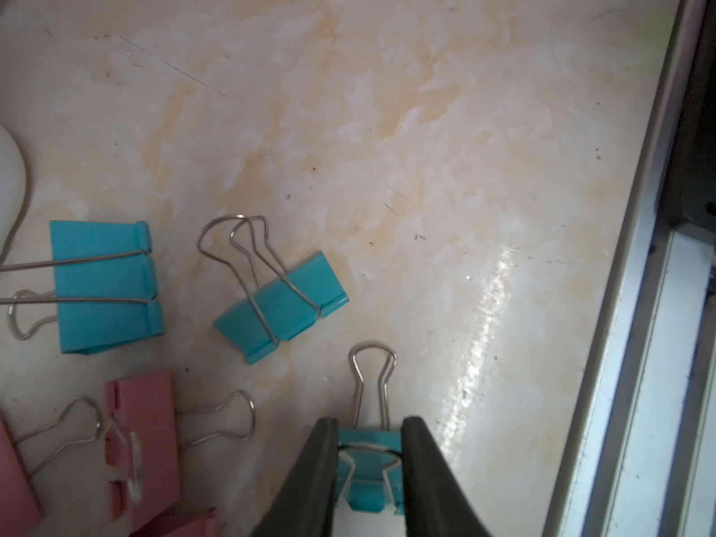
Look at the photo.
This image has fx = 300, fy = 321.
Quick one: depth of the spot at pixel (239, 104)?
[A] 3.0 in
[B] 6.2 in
[B]

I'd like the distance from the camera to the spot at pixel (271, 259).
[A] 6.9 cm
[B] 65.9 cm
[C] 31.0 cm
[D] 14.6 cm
[D]

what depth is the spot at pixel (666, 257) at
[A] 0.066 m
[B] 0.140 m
[B]

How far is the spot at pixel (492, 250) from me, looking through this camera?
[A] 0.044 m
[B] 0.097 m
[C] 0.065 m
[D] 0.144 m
[D]

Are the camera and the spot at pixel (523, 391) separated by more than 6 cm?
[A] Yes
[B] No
[A]

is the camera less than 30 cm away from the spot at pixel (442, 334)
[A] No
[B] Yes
[B]

